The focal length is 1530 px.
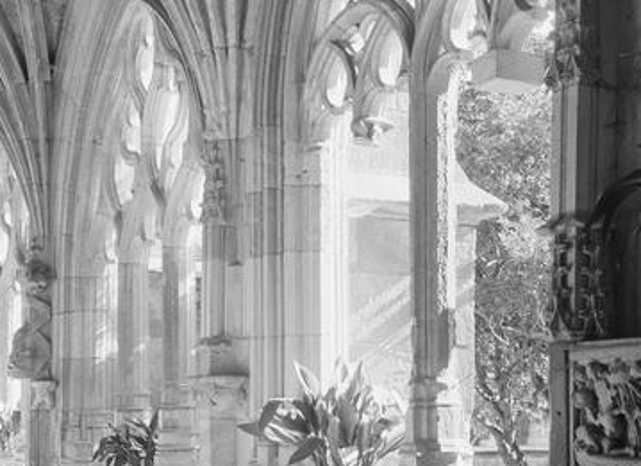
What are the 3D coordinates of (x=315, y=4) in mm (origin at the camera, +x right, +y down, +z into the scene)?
(-27, -1146, 7703)

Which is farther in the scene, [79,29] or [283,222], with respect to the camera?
[79,29]

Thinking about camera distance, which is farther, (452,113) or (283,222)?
(283,222)

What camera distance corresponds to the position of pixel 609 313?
4.62 m

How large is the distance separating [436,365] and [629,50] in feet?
6.63

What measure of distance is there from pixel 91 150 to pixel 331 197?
4032mm

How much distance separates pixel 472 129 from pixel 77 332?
4.24m

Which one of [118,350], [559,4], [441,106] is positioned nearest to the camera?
[559,4]

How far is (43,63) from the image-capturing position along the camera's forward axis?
11766 mm

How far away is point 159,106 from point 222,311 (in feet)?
9.02

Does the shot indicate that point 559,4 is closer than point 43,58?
Yes

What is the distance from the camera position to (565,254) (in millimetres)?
4722

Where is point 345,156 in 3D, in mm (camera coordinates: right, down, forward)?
(129, -397, 7936)

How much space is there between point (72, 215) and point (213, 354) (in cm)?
396

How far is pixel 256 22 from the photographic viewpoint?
7.94 m

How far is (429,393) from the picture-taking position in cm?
638

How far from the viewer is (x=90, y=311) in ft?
38.2

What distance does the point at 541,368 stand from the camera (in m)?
12.6

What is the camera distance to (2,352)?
15994mm

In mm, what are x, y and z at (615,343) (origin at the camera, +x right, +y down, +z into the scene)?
(853, 321, 4461)

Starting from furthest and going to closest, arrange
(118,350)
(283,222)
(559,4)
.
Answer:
(118,350) > (283,222) > (559,4)

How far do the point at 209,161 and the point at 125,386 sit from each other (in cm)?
345

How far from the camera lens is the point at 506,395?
12.8 m
